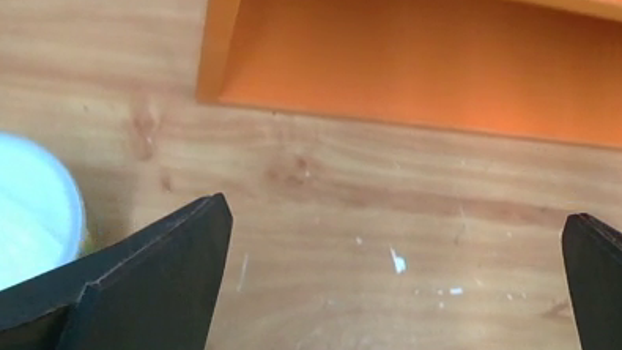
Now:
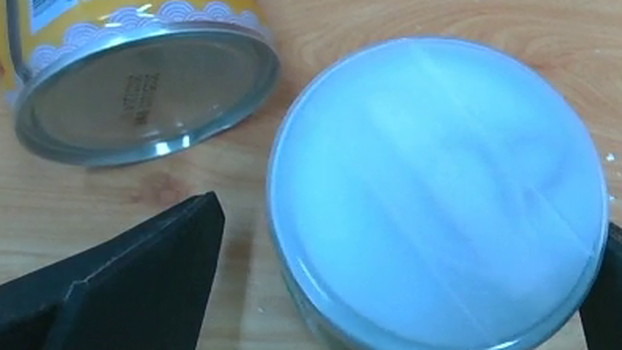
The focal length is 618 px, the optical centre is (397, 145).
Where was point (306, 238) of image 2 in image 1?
out of view
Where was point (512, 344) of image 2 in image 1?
out of view
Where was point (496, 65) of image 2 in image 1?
out of view
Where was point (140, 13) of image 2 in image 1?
out of view
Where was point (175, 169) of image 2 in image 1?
out of view
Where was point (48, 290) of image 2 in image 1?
on the gripper
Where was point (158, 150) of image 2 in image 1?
out of view
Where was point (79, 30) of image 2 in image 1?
out of view
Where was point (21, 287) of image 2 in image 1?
on the gripper
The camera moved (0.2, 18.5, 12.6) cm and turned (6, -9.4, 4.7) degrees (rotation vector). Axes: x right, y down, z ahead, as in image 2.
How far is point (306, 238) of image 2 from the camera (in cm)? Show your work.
Same point in image 1: out of view, so can't triangulate
Depth by eye ≈ 11.0 cm
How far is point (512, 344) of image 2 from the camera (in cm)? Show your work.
Same point in image 1: out of view, so can't triangulate
Depth by eye ≈ 11.0 cm
